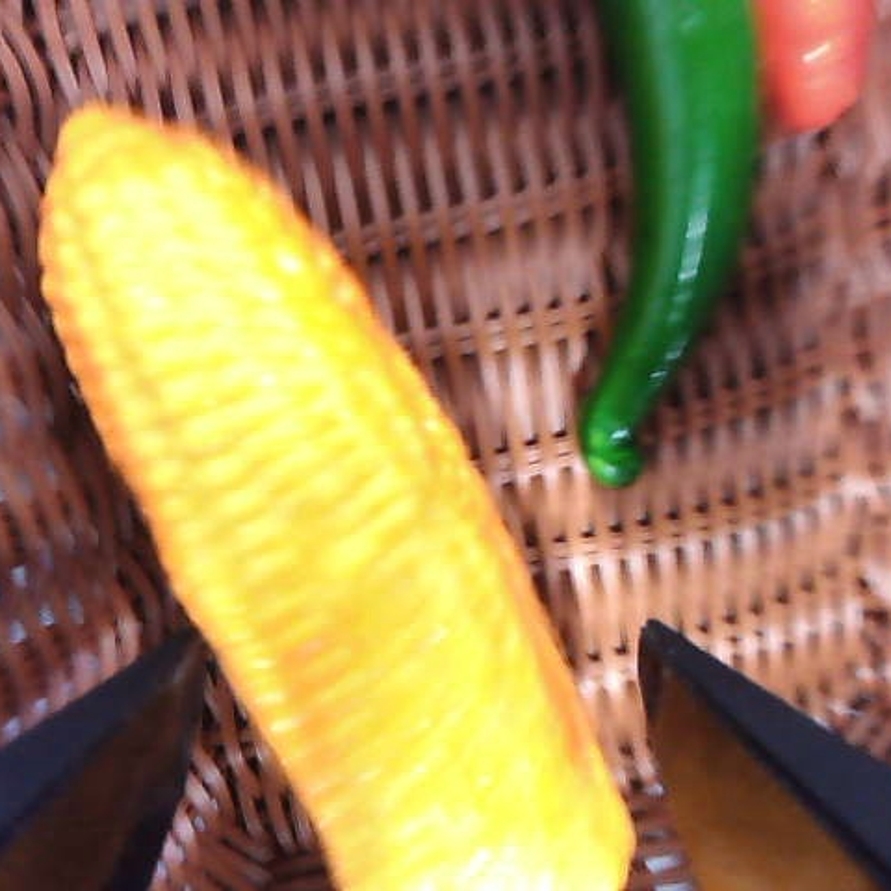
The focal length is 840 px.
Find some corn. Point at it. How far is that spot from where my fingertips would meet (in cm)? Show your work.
Where the fingertips would meet: pixel (430, 649), depth ≈ 12.3 cm
Corn: pixel (338, 559), depth ≈ 10.9 cm
Forward = object depth - fingertip depth = 10.9 - 12.3 = -1.4 cm
Right of the fingertips ≈ -1.2 cm
Down from the fingertips ≈ -1.5 cm
Distance = √(forward² + right² + down²) = √((-1.4)² + (-1.2)² + (-1.5)²) = 2.4 cm
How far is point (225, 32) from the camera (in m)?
0.145
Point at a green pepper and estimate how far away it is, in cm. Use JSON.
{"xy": [671, 244], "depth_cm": 13.3}
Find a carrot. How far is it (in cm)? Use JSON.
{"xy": [810, 56], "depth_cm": 13.3}
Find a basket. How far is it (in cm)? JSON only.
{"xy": [375, 186], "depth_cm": 14.8}
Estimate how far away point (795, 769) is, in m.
0.081
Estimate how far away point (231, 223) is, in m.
0.114
